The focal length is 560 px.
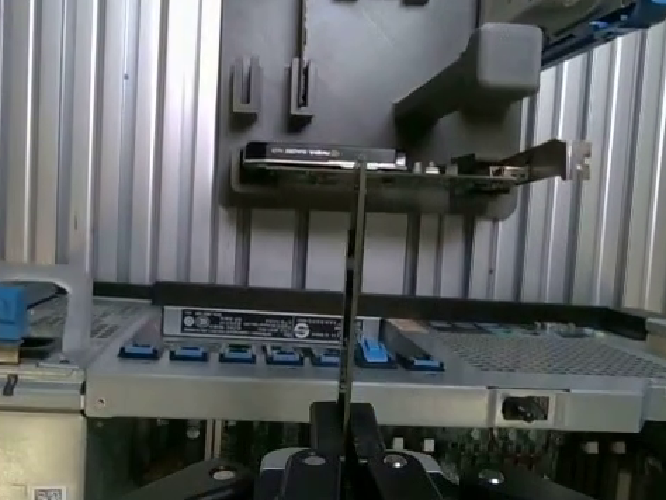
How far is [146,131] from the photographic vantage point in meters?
0.357

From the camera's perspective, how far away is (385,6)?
37.4 centimetres

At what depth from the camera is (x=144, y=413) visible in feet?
0.662

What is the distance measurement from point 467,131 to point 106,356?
10.98 inches

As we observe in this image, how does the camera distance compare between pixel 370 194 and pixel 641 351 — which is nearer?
pixel 641 351

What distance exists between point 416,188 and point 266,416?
193mm

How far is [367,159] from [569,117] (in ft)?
0.614

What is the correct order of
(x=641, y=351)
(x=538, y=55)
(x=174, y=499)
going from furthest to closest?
(x=641, y=351) → (x=538, y=55) → (x=174, y=499)

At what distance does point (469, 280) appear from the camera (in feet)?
1.304

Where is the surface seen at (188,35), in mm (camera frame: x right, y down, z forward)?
(-95, -141, 359)

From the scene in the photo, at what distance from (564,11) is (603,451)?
0.966 feet

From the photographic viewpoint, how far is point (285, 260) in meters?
0.376

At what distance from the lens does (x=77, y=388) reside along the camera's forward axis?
198 millimetres

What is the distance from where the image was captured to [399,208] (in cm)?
38.7

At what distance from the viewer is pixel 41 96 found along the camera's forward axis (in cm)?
34.5

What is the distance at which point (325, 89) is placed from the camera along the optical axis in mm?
370

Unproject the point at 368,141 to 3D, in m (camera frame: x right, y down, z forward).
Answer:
(0.024, -0.073, 0.377)

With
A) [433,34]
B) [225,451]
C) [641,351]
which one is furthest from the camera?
[433,34]

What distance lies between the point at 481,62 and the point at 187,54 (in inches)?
7.93

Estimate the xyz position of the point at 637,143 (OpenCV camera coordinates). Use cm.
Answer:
(22.0, -7.7, 41.5)

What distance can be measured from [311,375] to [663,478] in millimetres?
286

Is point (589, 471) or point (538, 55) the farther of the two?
point (589, 471)

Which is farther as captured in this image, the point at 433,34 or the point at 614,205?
the point at 614,205
